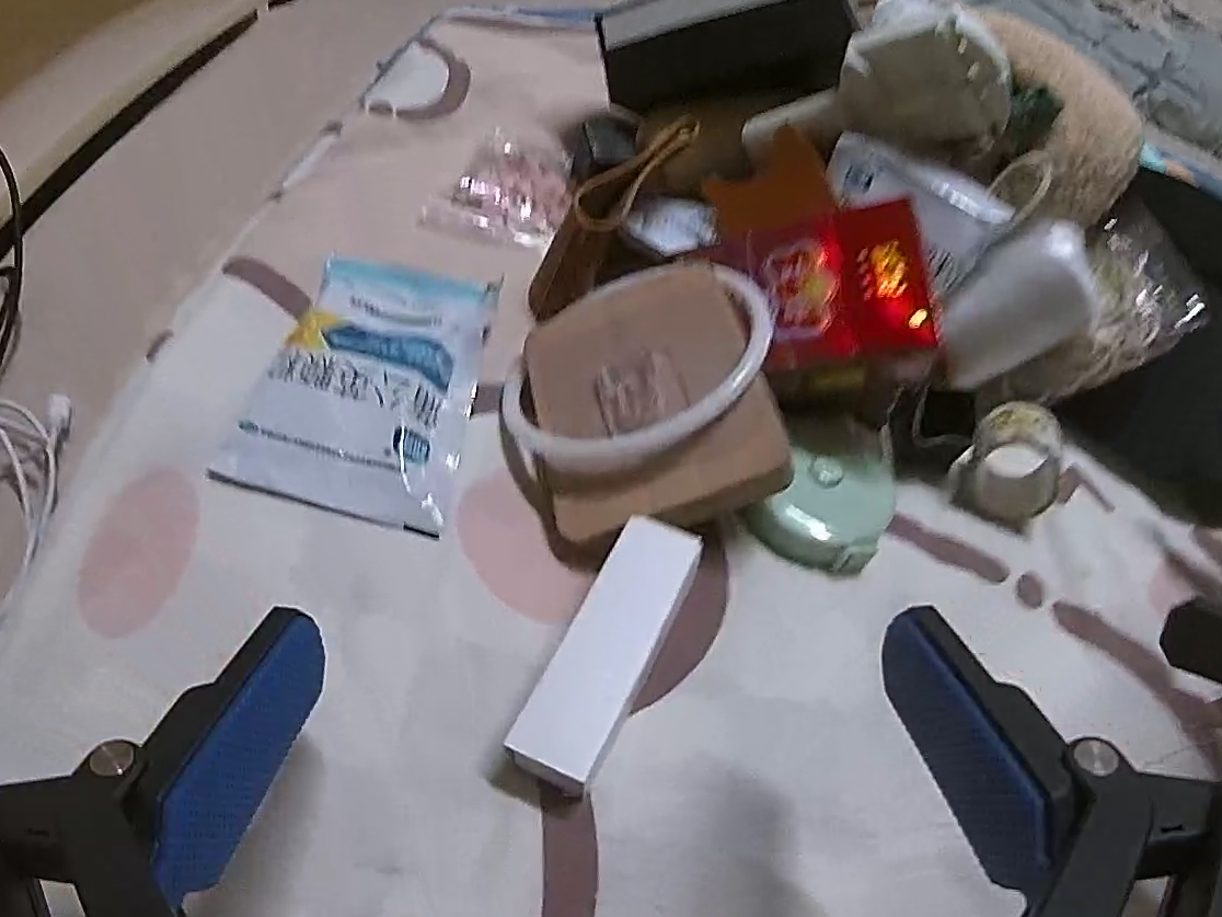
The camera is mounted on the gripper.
If a scanner bar swept this photo starting at its right side, which would it pass over sooner, the blue-white packet @ (x=369, y=385) or the tape roll? -> The tape roll.
If the arm picks up objects in order from the left of the image to the right, which does it grab first, the blue-white packet @ (x=369, y=385) or the tape roll? -> The blue-white packet.
After spinning the image a half circle, would the green round tape measure lie left or right of centre? -> Left.
Suppose a robot must pull the green round tape measure, not push it, so it lines up with the image centre. Which side of the green round tape measure should the gripper hold, right or left? -> Left.
